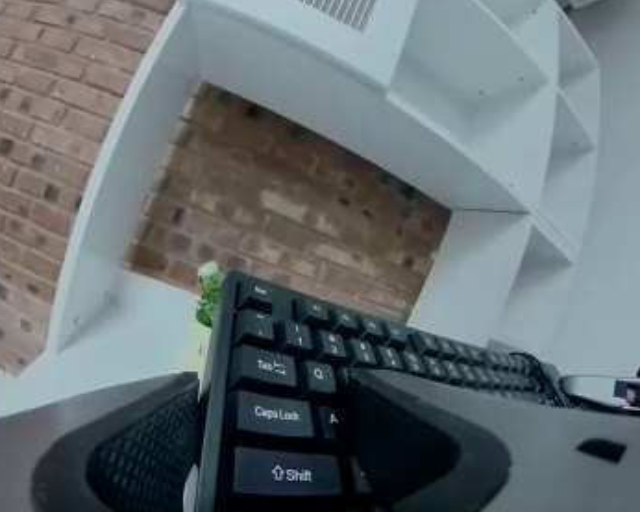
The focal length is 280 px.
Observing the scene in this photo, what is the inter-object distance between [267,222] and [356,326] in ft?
1.727

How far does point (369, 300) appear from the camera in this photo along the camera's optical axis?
0.779m

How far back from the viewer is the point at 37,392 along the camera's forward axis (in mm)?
207

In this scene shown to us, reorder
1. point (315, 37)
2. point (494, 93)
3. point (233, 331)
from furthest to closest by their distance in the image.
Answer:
point (494, 93) → point (315, 37) → point (233, 331)

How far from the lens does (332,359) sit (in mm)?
126

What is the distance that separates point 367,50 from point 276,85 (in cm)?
17.4

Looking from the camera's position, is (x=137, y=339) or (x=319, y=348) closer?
(x=319, y=348)

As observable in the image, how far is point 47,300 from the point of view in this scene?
480 millimetres

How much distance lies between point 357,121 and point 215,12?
0.929ft

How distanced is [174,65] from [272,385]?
1.387 feet

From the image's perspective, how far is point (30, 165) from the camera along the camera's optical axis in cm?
40.9

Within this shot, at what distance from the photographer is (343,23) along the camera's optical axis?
0.977ft

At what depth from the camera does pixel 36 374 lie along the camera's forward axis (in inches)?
8.84

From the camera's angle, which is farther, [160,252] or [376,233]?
[376,233]

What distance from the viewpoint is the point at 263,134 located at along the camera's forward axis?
0.591 meters

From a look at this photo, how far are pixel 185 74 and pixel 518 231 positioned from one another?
0.697 m

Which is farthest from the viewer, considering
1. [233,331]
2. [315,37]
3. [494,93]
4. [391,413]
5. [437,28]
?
[494,93]

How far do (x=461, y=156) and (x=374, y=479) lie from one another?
470mm

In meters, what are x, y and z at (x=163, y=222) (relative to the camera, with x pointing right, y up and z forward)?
(-0.345, 0.071, 0.553)

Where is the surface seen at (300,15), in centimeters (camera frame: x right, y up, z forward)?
(-1.4, 30.0, 27.7)

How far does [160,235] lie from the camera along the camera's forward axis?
55.5cm

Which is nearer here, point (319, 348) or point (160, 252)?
point (319, 348)

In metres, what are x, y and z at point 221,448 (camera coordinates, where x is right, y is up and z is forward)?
(-0.033, -0.071, 0.088)
